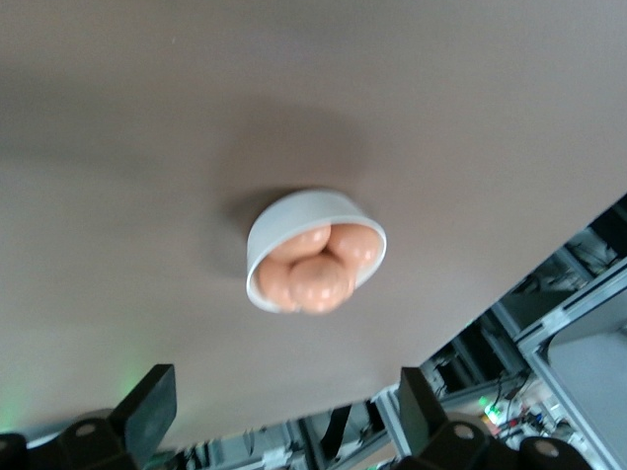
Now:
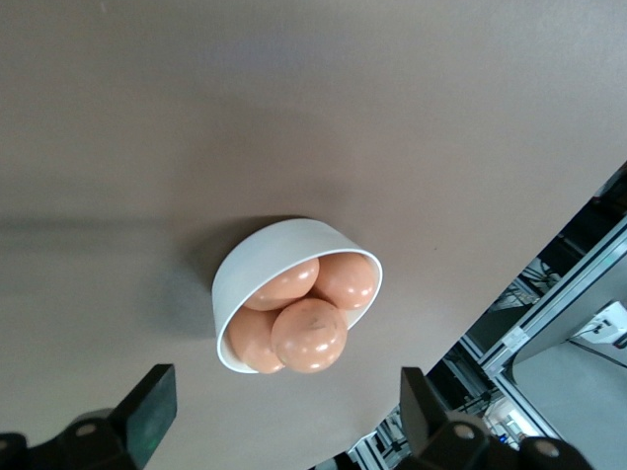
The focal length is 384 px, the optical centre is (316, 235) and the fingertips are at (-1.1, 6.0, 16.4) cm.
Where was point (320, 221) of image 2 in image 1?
[339, 194]
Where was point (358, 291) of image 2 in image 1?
[363, 255]
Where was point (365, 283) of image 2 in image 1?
[370, 249]
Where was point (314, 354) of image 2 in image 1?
[319, 300]
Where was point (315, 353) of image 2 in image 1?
[320, 300]
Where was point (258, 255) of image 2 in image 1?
[282, 217]
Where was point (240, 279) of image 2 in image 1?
[266, 235]
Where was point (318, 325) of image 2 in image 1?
[323, 277]
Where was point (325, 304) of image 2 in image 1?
[333, 262]
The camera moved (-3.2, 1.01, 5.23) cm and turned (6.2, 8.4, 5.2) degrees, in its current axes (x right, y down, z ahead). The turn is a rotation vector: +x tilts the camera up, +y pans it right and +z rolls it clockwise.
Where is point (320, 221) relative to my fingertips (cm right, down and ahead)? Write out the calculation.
Same point in image 1: (339, 194)
Lens distortion: small
Without the rotation = (339, 194) rotated by (-6.2, -8.4, -5.2) degrees = (281, 236)
Shift in x = 281 - 320 = -39 px
Pixels from centre = 281 - 316 = -35 px
Depth = (focal length * move right - pixels from centre * move ahead) / shift = (384 * (-3.2) - (-35) * 5.23) / (-39) = (-1228.8 - (-183.05)) / (-39) = -1045.75 / (-39) = 26.8 cm
Right of the camera = (x - centre x) * depth / focal length = (320 - 316) * 26.8 / 384 = 0.3 cm
Down from the camera = (y - centre y) * depth / focal length = (221 - 235) * 26.8 / 384 = -1.0 cm
From the fingertips = (right, down, depth) - fingertips = (0.3, -1.0, 26.8) - (-1.1, 6.0, 16.4) = (1.4, -7.0, 10.4) cm
Would closing now pinch that exact spot? no
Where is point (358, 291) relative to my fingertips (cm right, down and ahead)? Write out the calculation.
Same point in image 1: (363, 255)
Lens distortion: small
Without the rotation = (363, 255) rotated by (-6.2, -8.4, -5.2) degrees = (310, 295)
Shift in x = 310 - 358 = -48 px
Pixels from centre = 310 - 316 = -6 px
Depth = (focal length * move right - pixels from centre * move ahead) / shift = (384 * (-3.2) - (-6) * 5.23) / (-48) = (-1228.8 - (-31.38)) / (-48) = -1197.42 / (-48) = 24.9 cm
Right of the camera = (x - centre x) * depth / focal length = (358 - 316) * 24.9 / 384 = 2.7 cm
Down from the camera = (y - centre y) * depth / focal length = (291 - 235) * 24.9 / 384 = 3.6 cm
From the fingertips = (right, down, depth) - fingertips = (2.7, 3.6, 24.9) - (-1.1, 6.0, 16.4) = (3.8, -2.4, 8.5) cm
Would closing now pinch that exact spot? no
